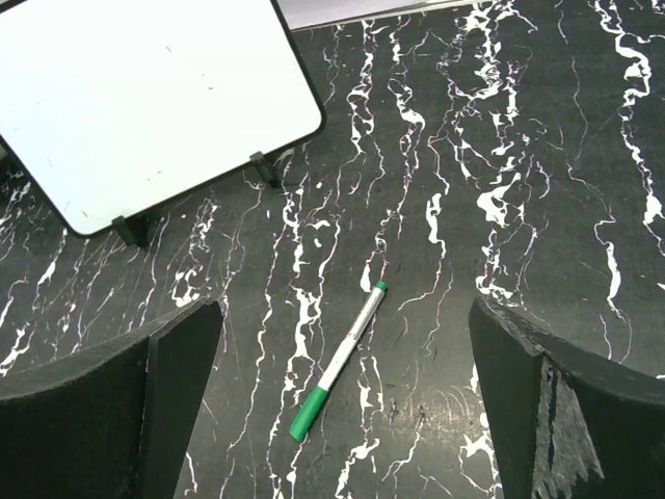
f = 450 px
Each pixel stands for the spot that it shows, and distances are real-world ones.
Query: Say how far point [578, 156] is from point [117, 263]. No need to be exact. Don't use digits.
Result: Nineteen inches
Query: Of the two, point [105, 399] and point [192, 82], which one is farther back?
Result: Point [192, 82]
Query: Say the depth of point [212, 286]. No need to be exact. Don't use digits.
Result: Seventeen inches
Query: Along the viewing direction, how far away is point [150, 266]? No need to be exact. Don't use digits.
Result: Nineteen inches
